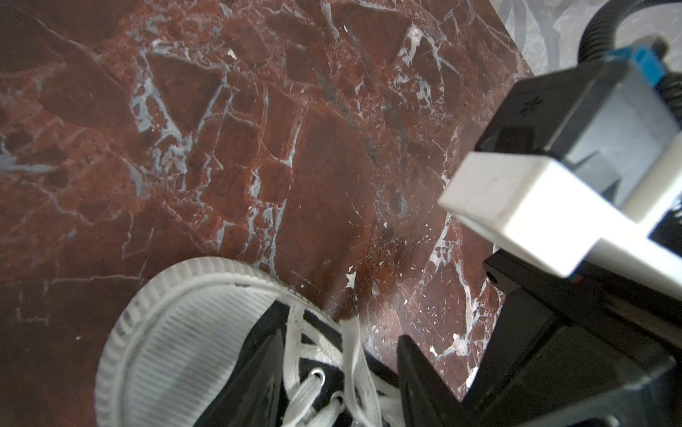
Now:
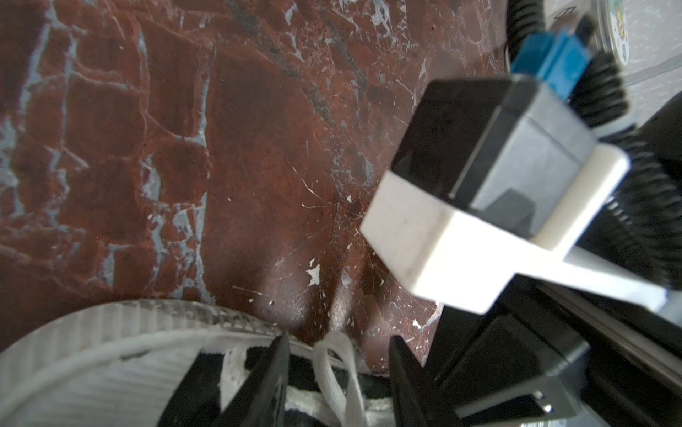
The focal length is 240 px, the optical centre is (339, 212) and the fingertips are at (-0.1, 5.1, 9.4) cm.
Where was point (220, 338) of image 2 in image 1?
[288, 295]
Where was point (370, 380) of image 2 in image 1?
[380, 366]
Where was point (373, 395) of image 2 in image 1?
[382, 377]
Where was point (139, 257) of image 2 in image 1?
[238, 234]
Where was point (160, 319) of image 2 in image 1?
[254, 270]
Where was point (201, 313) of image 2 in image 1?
[275, 278]
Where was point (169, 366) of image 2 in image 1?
[260, 299]
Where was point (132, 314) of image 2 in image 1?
[237, 264]
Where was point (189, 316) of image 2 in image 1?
[269, 276]
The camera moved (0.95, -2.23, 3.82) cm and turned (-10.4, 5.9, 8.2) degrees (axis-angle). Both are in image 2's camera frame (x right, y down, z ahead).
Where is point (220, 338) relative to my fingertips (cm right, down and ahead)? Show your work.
Match in image 1: (288, 295)
Lens distortion: small
Corrected for the turn = (288, 295) rotated by (10.4, -5.9, -8.2) degrees = (274, 258)
Parallax in y = 258 - 338 = -80 px
Pixels from centre = 258 - 212 = 46 px
Depth = (focal length · move down - pixels from centre · move ahead) / parallax = (240 · (-2.23) - 46 · 3.82) / (-80) = (-535.2 - 175.72) / (-80) = -710.92 / (-80) = 8.9 cm
Right of the camera ≈ -4.4 cm
Down from the camera ≈ 4.4 cm
Offset = (right, down, depth) - fingertips = (-4.4, 4.4, 8.9) - (-0.1, 5.1, 9.4) = (-4.3, -0.7, -0.5) cm
Would the fingertips close on that exact spot? maybe
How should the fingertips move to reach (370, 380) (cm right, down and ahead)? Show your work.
Match in image 1: (380, 366)
Lens distortion: small
Corrected for the turn = (380, 366) rotated by (10.4, -5.9, -8.2) degrees = (369, 304)
Parallax in y = 304 - 380 = -76 px
Pixels from centre = 304 - 212 = 92 px
Depth = (focal length · move down - pixels from centre · move ahead) / parallax = (240 · (-2.23) - 92 · 3.82) / (-76) = (-535.2 - 351.44) / (-76) = -886.64 / (-76) = 11.7 cm
Right of the camera ≈ 1.5 cm
Down from the camera ≈ 7.7 cm
Offset = (right, down, depth) - fingertips = (1.5, 7.7, 11.7) - (-0.1, 5.1, 9.4) = (1.6, 2.6, 2.3) cm
Would the fingertips close on that exact spot? no
